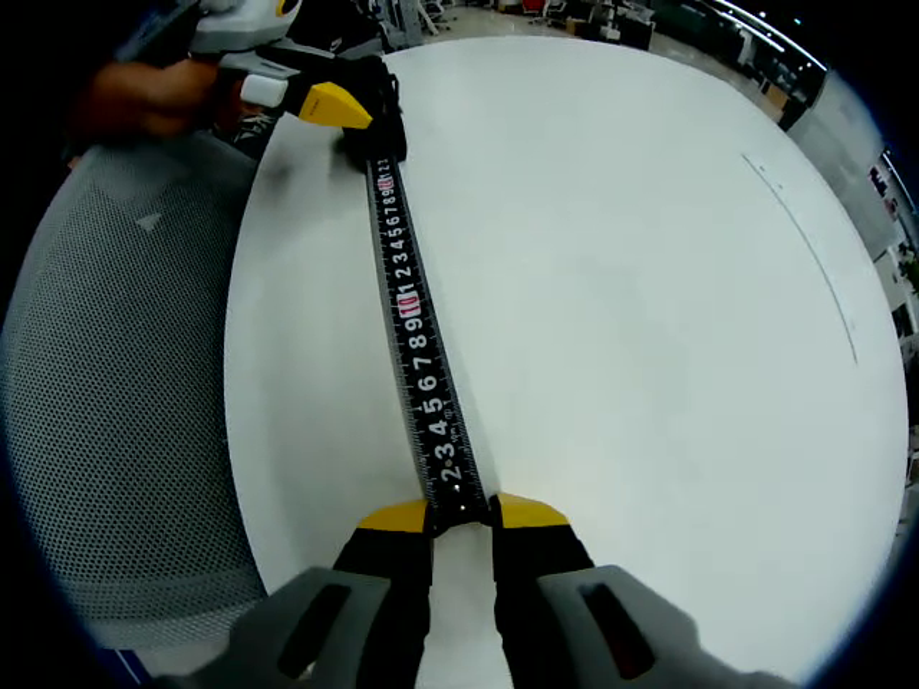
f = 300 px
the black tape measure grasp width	1 inch.
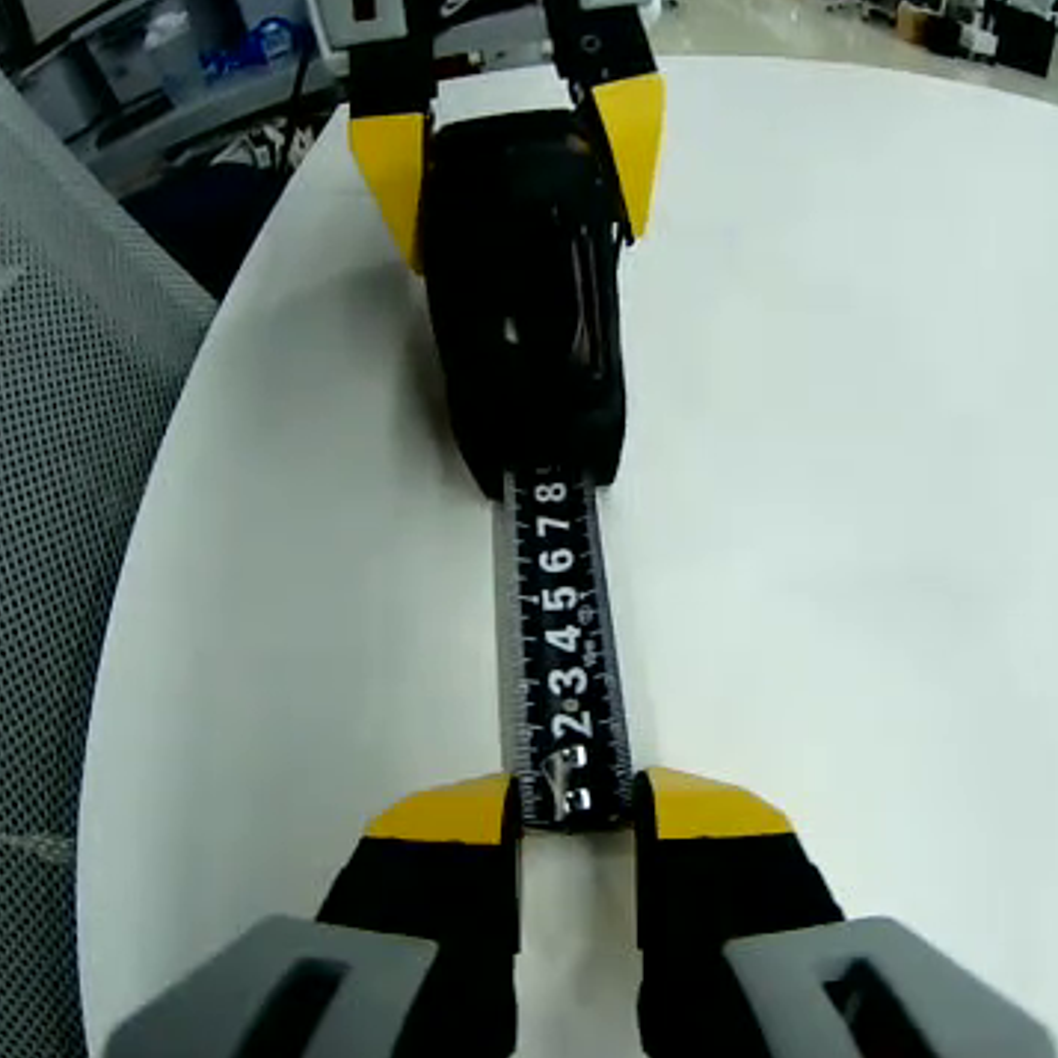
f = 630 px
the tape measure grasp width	1 inch.
